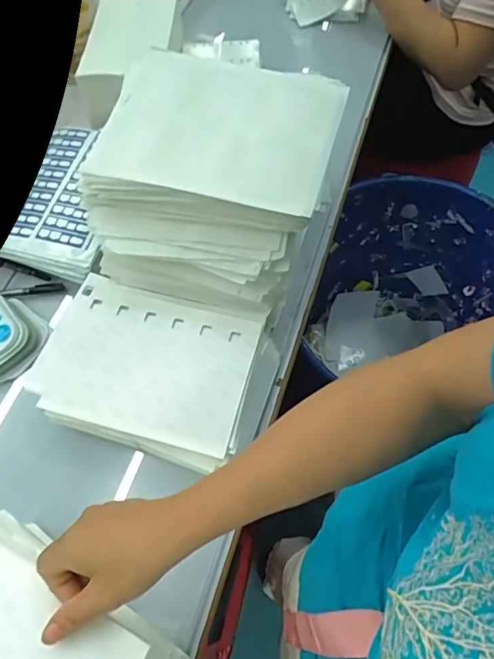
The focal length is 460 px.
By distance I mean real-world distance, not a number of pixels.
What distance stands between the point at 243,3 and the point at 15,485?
1.159 metres

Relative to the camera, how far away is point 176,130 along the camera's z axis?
0.600 metres

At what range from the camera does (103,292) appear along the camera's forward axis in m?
0.606

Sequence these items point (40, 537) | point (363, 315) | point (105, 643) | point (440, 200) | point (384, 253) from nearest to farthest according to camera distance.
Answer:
point (105, 643)
point (40, 537)
point (440, 200)
point (384, 253)
point (363, 315)

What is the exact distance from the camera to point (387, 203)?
105.8cm

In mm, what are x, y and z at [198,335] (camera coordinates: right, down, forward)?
(-60, 8, 572)

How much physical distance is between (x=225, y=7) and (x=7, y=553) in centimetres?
128.3

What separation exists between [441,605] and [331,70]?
1.096 meters

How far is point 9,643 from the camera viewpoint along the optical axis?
1.111 ft

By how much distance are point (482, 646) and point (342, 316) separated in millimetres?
1131

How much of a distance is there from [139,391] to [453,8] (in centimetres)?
93.9

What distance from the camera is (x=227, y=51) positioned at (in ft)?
2.621

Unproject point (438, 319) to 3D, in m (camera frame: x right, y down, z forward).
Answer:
(0.514, -0.027, 1.244)

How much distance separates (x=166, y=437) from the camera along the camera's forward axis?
0.512 meters

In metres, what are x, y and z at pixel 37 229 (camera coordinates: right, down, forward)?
(-0.295, -0.141, 0.653)

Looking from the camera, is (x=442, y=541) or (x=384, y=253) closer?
(x=442, y=541)

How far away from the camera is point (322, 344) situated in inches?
50.36

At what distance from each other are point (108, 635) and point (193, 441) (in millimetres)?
201

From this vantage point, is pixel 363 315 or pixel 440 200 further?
pixel 363 315

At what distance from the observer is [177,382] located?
1.792ft

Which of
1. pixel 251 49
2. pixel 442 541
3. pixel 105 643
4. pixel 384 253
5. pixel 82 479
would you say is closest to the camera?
pixel 442 541

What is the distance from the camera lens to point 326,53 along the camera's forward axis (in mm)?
1032
